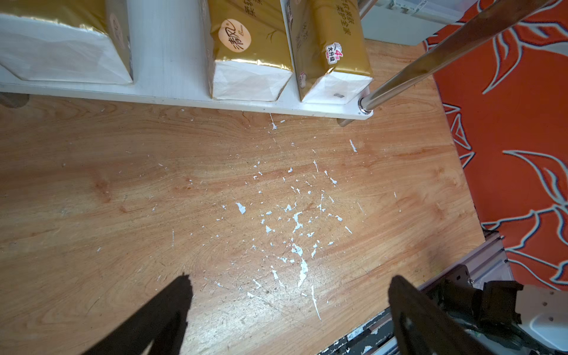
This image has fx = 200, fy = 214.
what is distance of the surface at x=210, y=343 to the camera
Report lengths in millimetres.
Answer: 258 millimetres
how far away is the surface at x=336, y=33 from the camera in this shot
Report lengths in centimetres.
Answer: 23.9 centimetres
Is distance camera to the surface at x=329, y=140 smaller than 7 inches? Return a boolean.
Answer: false
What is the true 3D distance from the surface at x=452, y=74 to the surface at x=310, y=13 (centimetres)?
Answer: 62.7 centimetres
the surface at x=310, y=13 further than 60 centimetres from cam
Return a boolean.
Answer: false
